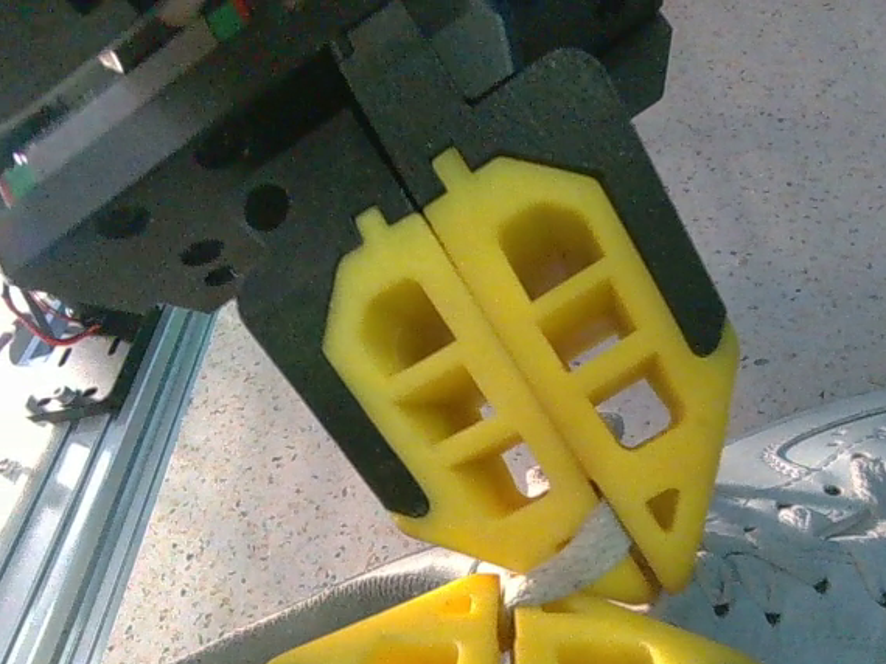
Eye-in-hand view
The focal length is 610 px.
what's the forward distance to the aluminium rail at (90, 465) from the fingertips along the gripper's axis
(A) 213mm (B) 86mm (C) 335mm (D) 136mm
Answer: A
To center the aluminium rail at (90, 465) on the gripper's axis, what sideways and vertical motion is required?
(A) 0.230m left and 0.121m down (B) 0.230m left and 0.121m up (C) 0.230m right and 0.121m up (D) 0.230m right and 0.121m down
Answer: A
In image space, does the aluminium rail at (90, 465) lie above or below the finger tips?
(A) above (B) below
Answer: A
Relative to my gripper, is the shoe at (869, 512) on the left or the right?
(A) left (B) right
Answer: B
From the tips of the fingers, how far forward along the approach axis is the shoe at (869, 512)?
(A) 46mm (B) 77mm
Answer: A
